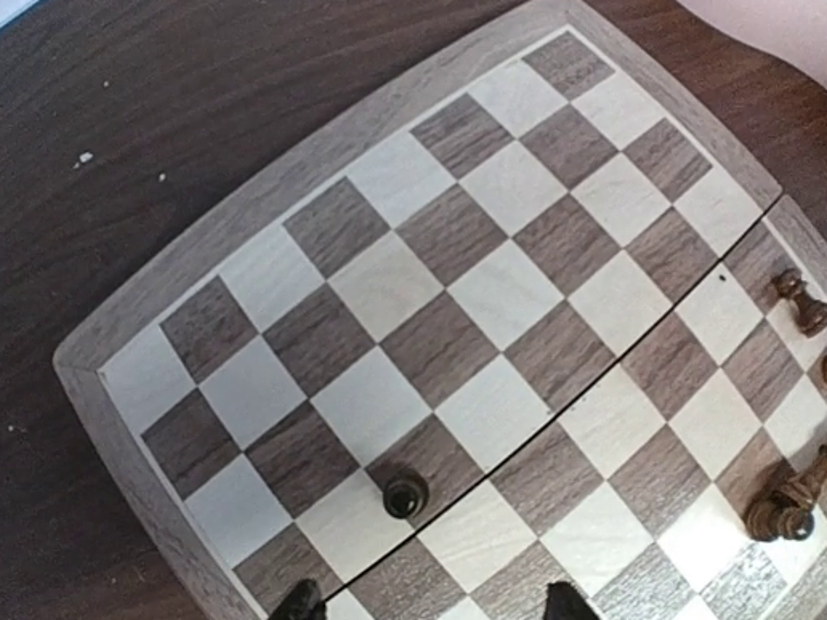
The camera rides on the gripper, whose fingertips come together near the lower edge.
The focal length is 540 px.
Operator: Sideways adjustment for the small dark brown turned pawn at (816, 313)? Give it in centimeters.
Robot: Right 14.7 cm
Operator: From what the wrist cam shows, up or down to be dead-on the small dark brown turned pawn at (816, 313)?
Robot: Up
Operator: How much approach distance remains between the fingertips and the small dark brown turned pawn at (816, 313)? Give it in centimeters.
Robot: 9.7 cm
